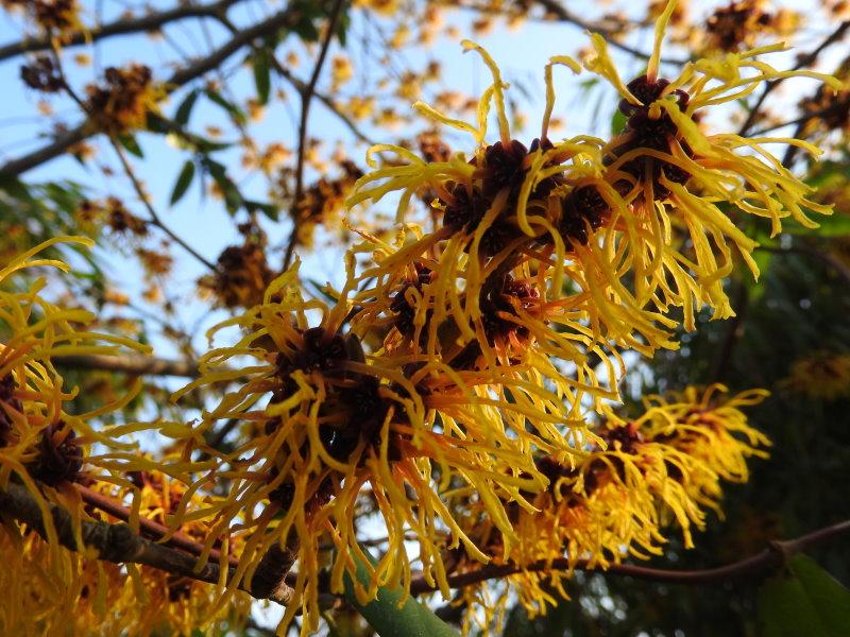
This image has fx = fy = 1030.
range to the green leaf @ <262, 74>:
76 cm
